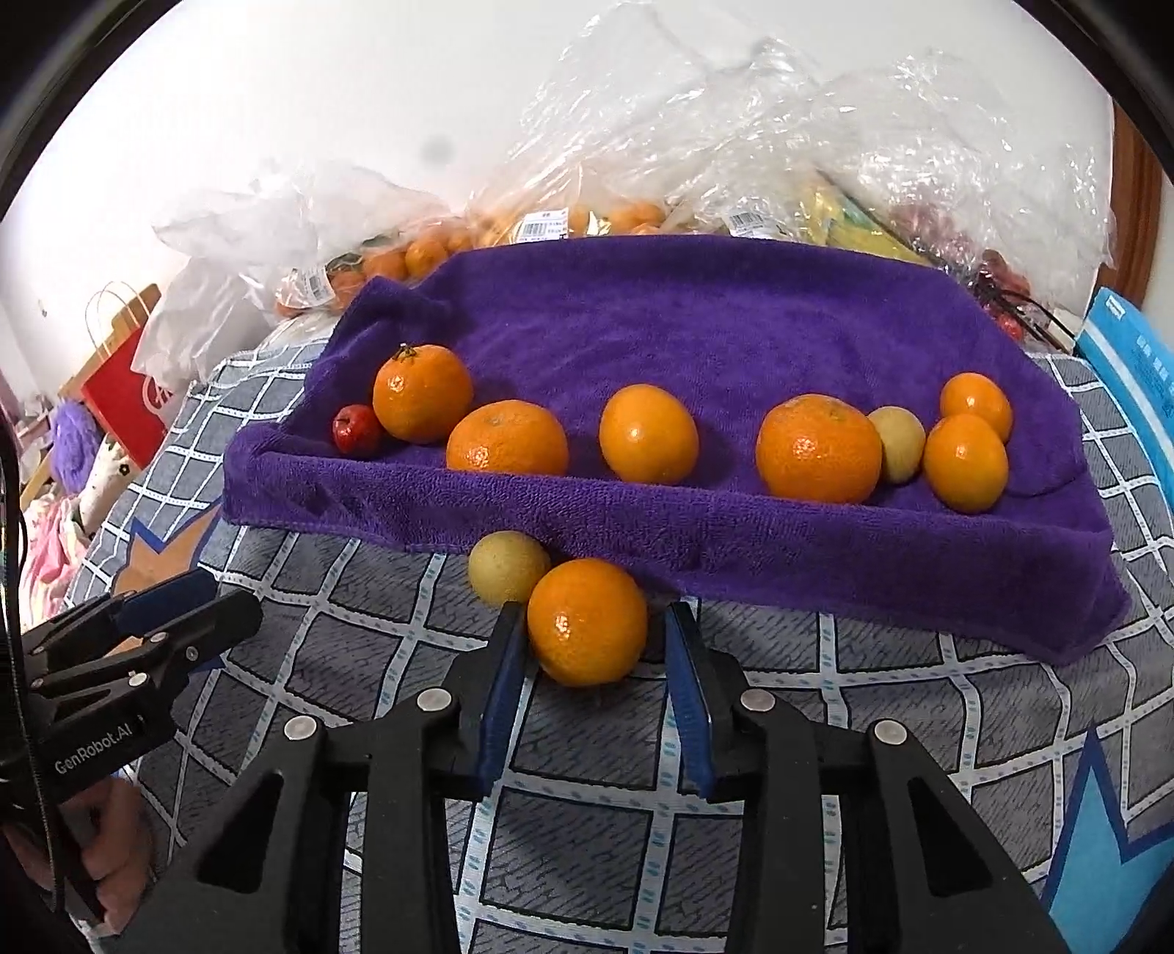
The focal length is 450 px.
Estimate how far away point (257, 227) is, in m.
0.22
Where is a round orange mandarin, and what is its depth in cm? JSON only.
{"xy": [588, 621], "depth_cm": 10.2}
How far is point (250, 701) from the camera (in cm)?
11.3
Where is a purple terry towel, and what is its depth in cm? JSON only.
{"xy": [661, 329], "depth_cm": 22.2}
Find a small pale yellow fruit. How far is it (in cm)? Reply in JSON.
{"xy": [505, 566], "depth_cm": 12.0}
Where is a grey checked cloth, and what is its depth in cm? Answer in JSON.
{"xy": [588, 843], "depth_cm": 8.6}
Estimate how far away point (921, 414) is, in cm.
15.7
